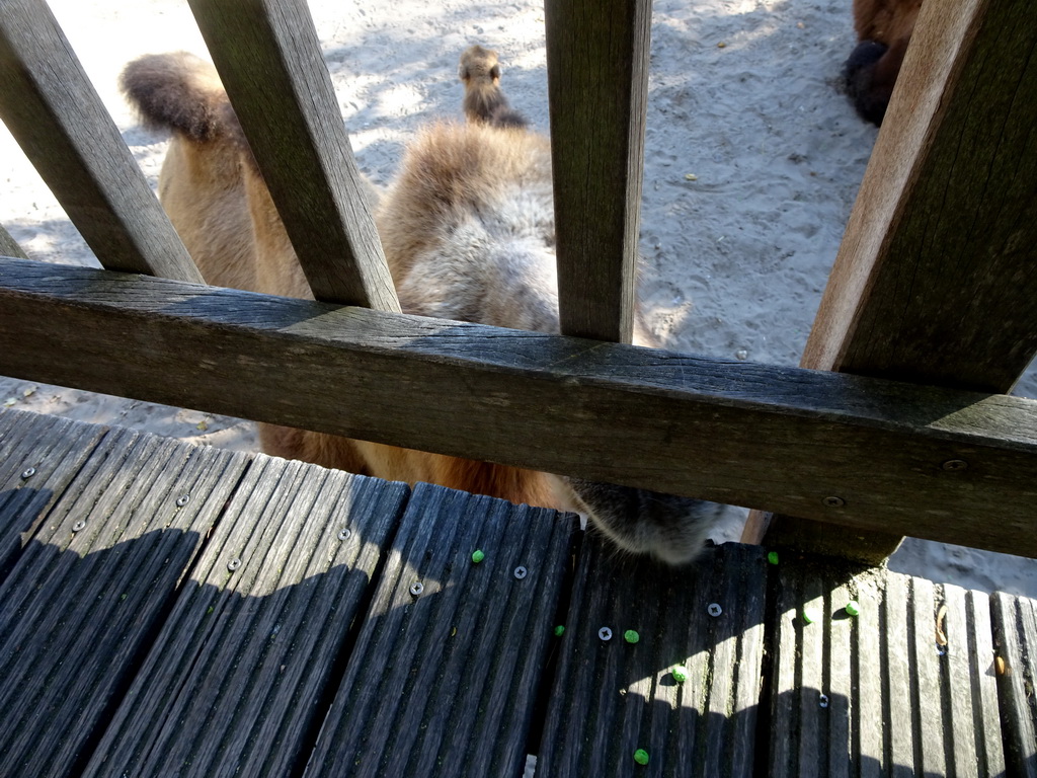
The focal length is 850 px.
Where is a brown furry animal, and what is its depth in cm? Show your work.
Position in the image: (432, 264)
Edge pixels: (146, 57), (710, 526)
Size in pixels = sqrt((710 - 146)**2 + (526 - 57)**2) = 734 px
Physical size ~ 110.0 cm
Distance from the camera = focal length * physical size / size in pixels = 850 * 110.0 / 734 = 127.4 cm
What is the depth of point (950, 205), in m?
0.620
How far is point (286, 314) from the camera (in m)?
0.796
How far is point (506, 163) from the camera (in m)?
1.284
